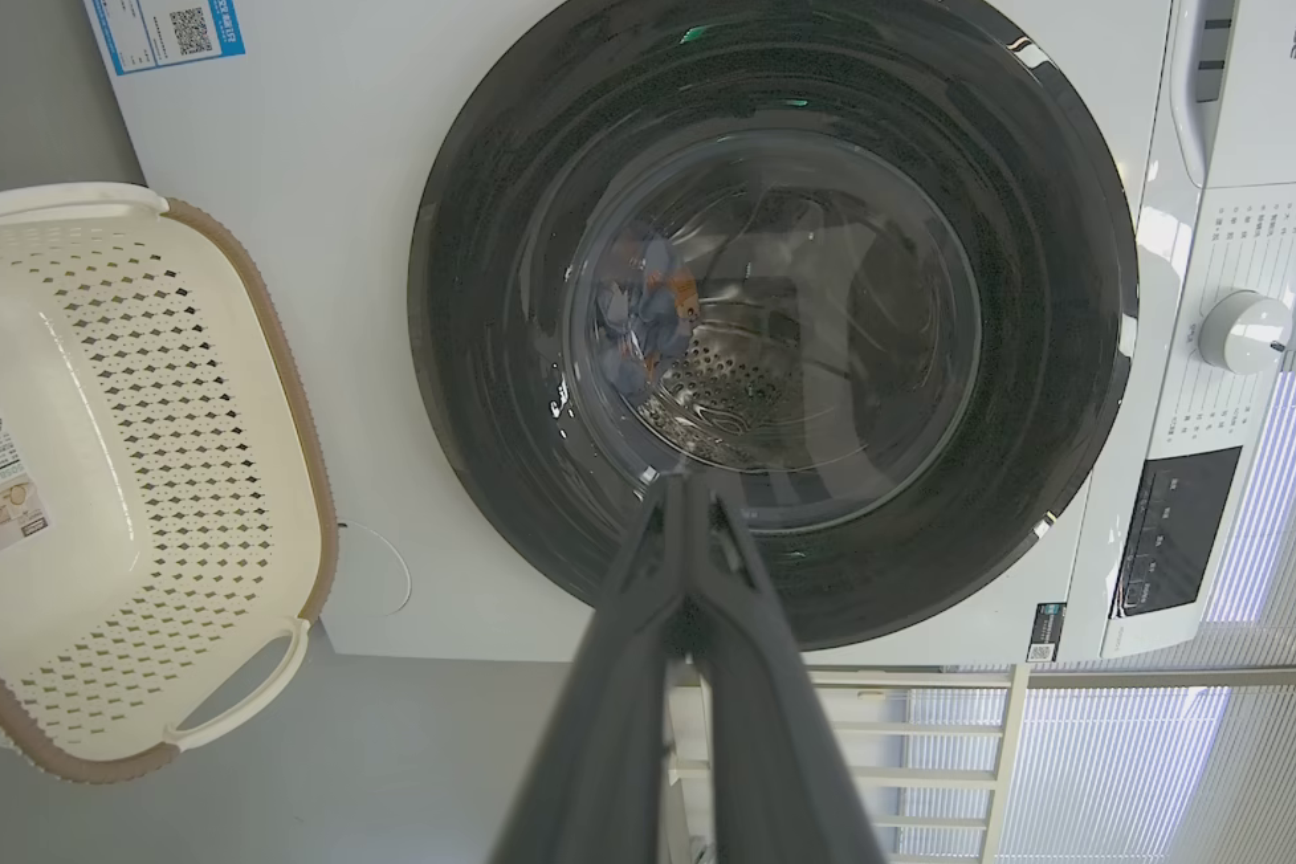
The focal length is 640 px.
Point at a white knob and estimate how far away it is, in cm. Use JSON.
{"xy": [1237, 333], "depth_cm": 39.2}
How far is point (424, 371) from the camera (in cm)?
41.3
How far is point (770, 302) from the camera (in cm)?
48.4
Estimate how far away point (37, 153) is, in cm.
36.9
